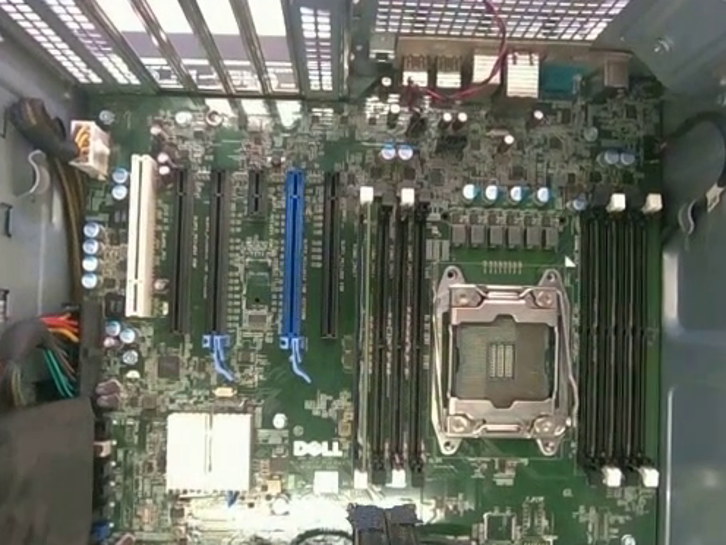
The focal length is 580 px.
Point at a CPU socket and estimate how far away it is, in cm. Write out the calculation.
Pixel: (504, 369)
Edge pixels: (503, 436), (505, 285)
Apparent size = √((505 − 503)² + (436 − 285)²) = 151 px
Physical size ≈ 8.4 cm
Depth = focal length × physical size / apparent size = 580 × 8.4 / 151 = 32.3 cm
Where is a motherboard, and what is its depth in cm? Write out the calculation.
Pixel: (382, 302)
Edge pixels: (103, 341), (657, 341)
Apparent size = 657 − 103 = 554 px
Physical size ≈ 30.9 cm
Depth = focal length × physical size / apparent size = 580 × 30.9 / 554 = 32.4 cm
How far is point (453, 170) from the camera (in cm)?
32.7
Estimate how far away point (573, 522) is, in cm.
32.4
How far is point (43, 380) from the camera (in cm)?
27.6
